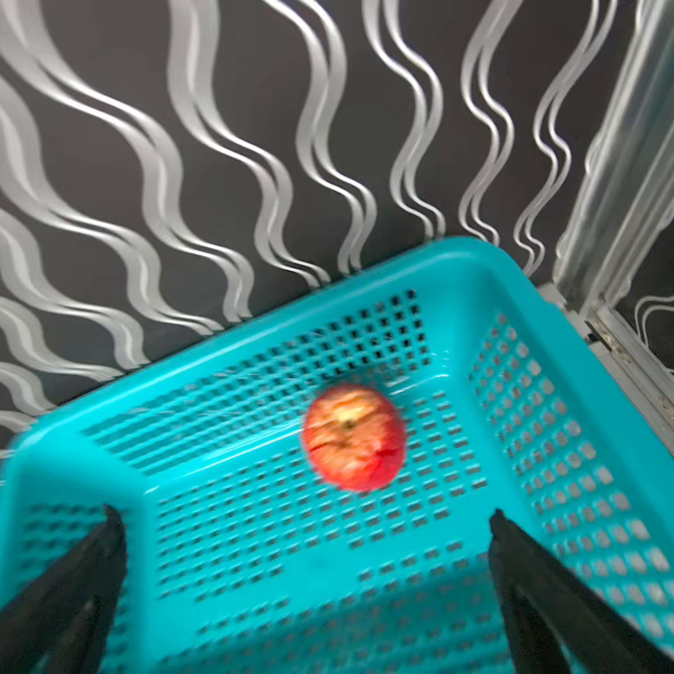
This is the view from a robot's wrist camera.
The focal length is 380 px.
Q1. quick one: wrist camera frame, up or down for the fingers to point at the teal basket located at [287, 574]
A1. Go down.

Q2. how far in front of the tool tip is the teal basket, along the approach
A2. Looks like 10.3cm.

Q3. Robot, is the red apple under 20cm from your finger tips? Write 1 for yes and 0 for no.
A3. 1

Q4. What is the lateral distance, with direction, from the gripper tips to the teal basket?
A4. It's 1.7cm left.

